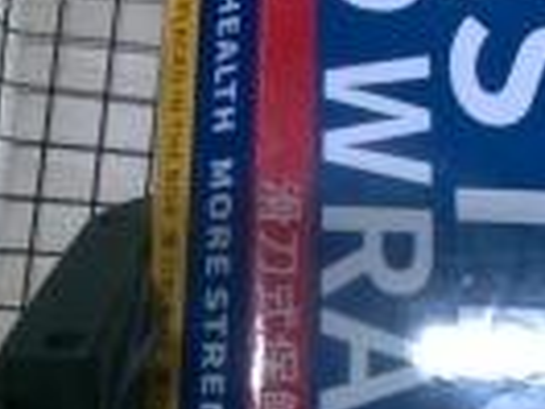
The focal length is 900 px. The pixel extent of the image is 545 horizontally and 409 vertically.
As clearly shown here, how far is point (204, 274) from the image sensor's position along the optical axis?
78mm

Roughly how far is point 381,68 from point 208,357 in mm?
29

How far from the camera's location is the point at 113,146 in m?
0.222

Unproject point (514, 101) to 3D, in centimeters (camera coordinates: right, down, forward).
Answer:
(2.2, -0.9, 7.9)

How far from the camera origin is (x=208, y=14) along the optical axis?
0.083 m

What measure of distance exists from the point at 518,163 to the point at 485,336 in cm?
1.6

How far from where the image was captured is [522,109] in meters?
0.079

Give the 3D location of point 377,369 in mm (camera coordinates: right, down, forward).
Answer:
(9, 14, 73)

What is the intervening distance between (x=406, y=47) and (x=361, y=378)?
29 mm

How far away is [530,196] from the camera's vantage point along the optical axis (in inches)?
3.05

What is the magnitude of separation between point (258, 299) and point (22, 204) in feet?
0.513

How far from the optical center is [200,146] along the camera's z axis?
81mm

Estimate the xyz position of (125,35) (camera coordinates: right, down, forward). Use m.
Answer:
(-0.036, -0.042, 0.224)

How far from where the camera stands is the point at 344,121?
78 mm

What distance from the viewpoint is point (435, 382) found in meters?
0.073

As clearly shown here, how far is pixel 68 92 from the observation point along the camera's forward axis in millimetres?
221

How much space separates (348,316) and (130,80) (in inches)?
6.27
